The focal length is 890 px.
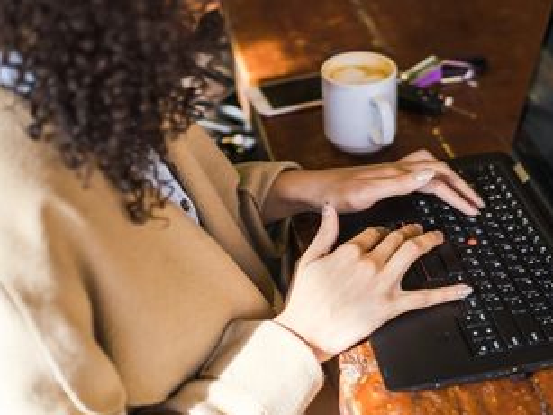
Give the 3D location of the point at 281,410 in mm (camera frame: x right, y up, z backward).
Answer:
(5, -181, -800)

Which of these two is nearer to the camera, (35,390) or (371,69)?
(35,390)

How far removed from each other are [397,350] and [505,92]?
57 cm

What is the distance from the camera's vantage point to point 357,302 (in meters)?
0.84

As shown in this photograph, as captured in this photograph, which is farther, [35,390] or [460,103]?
[460,103]

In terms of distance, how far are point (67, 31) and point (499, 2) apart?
1014mm

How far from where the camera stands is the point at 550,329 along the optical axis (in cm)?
81

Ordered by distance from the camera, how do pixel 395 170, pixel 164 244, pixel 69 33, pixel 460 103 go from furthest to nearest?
1. pixel 460 103
2. pixel 395 170
3. pixel 164 244
4. pixel 69 33

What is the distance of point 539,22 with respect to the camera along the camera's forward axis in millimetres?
1426

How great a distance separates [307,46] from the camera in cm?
143

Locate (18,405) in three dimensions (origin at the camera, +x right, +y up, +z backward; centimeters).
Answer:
(-19, -15, -70)

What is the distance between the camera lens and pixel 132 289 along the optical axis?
2.51 feet

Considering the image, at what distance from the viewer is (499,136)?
1.15m

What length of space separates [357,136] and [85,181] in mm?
497

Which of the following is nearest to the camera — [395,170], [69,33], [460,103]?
[69,33]

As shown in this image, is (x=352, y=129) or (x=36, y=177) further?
(x=352, y=129)

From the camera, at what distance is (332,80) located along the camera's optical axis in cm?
113

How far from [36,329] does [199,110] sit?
9.7 inches

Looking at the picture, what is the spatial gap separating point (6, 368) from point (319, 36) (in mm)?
903

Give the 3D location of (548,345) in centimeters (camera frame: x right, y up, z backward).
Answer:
(25, -13, -80)

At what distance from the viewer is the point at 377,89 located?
1097mm

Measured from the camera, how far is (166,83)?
721 mm

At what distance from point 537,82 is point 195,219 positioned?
1.46 ft
